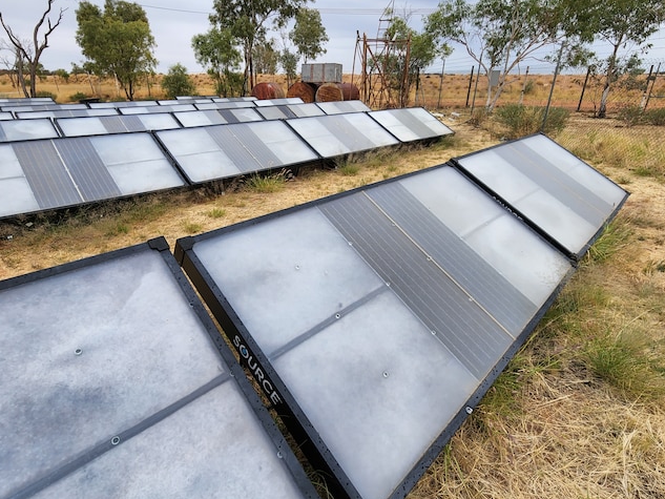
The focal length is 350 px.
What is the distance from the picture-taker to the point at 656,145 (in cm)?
1159

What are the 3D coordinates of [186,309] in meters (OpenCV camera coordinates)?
(-0.79, 0.32, 1.86)

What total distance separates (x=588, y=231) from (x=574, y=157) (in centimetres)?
233

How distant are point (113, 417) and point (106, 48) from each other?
37155 mm

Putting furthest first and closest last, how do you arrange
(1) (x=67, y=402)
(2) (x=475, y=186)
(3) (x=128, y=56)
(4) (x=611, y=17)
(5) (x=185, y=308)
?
(3) (x=128, y=56)
(4) (x=611, y=17)
(2) (x=475, y=186)
(5) (x=185, y=308)
(1) (x=67, y=402)

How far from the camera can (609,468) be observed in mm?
2446

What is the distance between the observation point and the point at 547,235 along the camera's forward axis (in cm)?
388

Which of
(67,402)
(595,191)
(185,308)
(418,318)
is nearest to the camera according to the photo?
(67,402)

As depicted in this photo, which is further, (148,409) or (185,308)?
(185,308)

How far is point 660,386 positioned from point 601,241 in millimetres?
2563

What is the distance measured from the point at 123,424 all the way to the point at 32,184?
547 centimetres

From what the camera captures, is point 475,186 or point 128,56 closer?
point 475,186

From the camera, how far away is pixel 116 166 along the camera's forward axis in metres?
5.93

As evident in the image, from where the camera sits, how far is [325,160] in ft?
28.0

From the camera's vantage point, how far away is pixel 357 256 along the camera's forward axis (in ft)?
8.66

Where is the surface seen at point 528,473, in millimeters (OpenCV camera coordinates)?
(1230, 1407, 2398)

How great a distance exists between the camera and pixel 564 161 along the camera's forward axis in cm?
585

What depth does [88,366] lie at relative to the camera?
1.54 metres

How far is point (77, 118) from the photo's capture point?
8936 mm

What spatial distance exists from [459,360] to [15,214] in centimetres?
587

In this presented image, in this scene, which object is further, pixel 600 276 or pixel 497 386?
pixel 600 276

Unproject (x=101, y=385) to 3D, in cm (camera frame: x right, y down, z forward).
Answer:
(-101, 59, 151)

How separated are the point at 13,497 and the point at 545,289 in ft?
12.1
